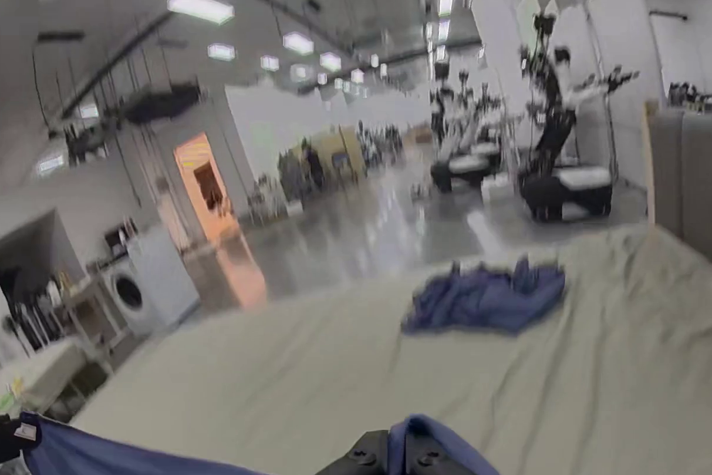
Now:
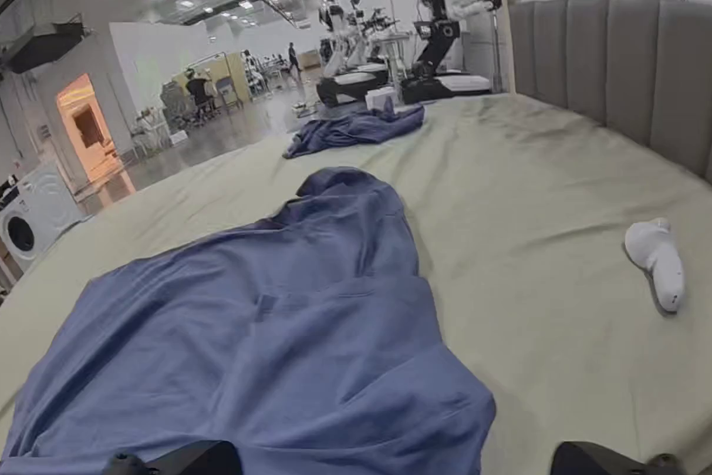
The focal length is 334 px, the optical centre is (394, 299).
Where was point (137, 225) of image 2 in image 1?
[239, 382]
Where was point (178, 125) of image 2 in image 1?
[294, 195]
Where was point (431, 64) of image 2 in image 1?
[548, 154]
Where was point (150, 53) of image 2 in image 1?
[266, 120]
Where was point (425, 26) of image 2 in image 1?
[541, 112]
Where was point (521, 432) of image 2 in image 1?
out of view
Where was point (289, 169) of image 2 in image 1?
[410, 353]
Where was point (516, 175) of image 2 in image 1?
[675, 434]
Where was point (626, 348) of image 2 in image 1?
out of view
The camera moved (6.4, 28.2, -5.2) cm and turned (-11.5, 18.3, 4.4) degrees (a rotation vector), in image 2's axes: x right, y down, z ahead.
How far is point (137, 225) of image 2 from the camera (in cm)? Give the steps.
Same point in image 1: (239, 382)
Lens distortion: too large to triangulate
Depth ≈ 65.9 cm
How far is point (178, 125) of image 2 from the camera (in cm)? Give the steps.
Same point in image 1: (294, 195)
Lens distortion: too large to triangulate
Depth ≈ 500.1 cm
